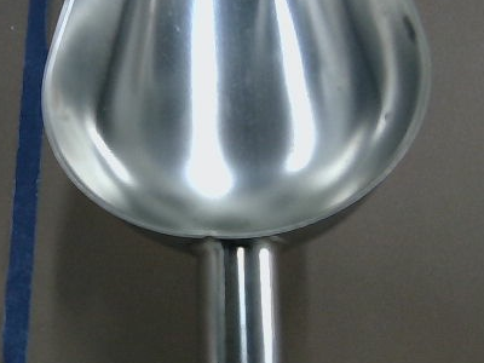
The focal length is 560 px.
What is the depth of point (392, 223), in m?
0.219
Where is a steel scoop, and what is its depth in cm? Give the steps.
Position in the image: (237, 80)
Opposite edges: (43, 85), (362, 196)
Apparent size = sqrt((362 - 43)^2 + (196 - 85)^2) = 338 px
Real size ≈ 9.3 cm
Distance = focal length * real size / apparent size = 560 * 9.3 / 338 = 15.4 cm
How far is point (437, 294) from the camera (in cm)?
21.5
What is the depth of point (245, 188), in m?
0.156
